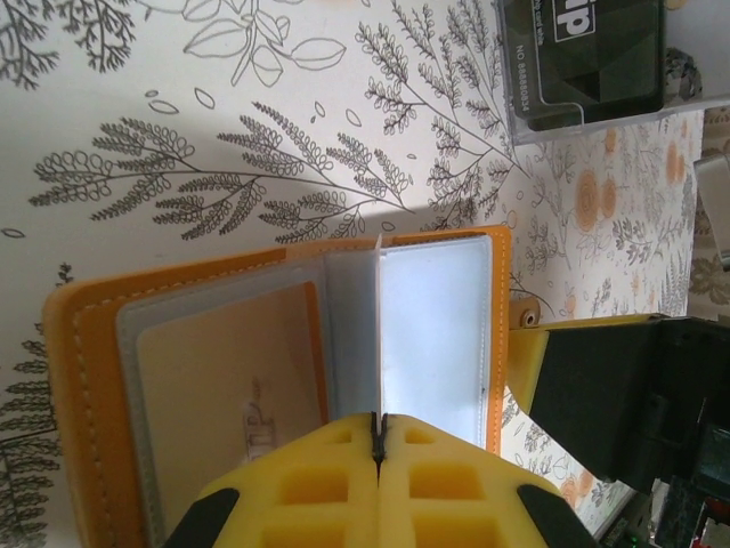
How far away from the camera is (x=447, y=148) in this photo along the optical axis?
173mm

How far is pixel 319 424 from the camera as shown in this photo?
0.415ft

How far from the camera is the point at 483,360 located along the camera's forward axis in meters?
0.149

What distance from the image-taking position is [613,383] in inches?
6.16

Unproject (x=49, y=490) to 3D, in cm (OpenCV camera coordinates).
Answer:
(-6.5, 4.4, 8.9)

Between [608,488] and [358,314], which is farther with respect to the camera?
[608,488]

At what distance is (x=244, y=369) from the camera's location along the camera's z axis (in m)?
0.108

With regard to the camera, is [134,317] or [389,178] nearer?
[134,317]

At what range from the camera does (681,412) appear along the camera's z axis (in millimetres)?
148

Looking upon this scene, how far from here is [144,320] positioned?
8.9 centimetres

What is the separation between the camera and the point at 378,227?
149mm

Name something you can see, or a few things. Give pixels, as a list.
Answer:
- open card holder (87, 377)

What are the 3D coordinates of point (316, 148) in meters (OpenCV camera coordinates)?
(-0.015, -0.036, 0.129)

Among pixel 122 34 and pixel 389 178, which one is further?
pixel 389 178

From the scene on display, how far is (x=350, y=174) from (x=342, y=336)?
0.052 m

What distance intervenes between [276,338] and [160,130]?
5.6cm

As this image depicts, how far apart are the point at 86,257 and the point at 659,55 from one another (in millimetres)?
208

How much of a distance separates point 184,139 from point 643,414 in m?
0.169
